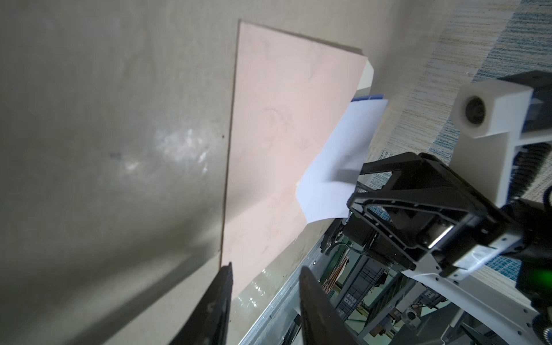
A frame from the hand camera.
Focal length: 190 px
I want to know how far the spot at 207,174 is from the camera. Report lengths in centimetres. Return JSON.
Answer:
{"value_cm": 7.2}
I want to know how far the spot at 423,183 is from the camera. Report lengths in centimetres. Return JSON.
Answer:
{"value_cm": 18.9}
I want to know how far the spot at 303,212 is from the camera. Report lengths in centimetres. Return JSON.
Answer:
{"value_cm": 18.2}
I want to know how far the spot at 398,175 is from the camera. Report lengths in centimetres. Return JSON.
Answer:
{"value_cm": 20.0}
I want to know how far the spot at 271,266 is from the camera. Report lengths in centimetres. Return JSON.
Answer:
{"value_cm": 19.0}
